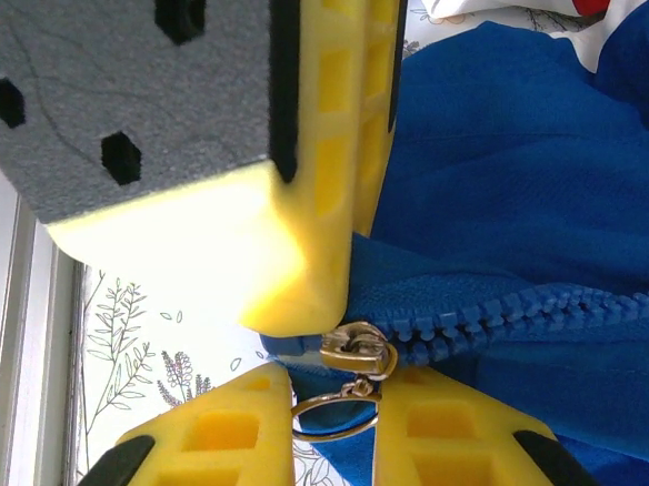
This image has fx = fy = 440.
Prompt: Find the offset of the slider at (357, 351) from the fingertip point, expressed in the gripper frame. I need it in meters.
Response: right by 0.00; up by 0.02; back by 0.01

